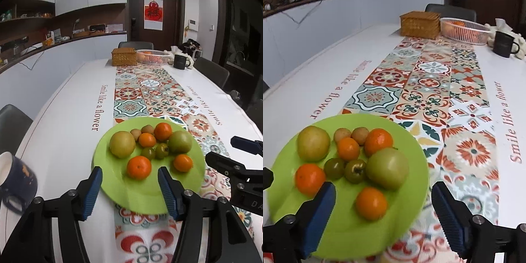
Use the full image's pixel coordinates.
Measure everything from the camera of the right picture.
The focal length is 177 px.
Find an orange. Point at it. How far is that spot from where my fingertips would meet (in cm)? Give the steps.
Where the fingertips would meet: pixel (385, 185), depth ~ 12.9 cm
Orange: pixel (370, 203), depth ~ 17.0 cm
Forward = object depth - fingertip depth = 17.0 - 12.9 = 4.1 cm
Right of the fingertips ~ -1.4 cm
Down from the fingertips ~ 3.1 cm
Distance = sqrt(forward**2 + right**2 + down**2) = sqrt(4.1**2 + (-1.4)**2 + 3.1**2) = 5.3 cm
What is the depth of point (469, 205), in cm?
18.7
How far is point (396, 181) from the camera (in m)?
0.19
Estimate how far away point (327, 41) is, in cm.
123.5
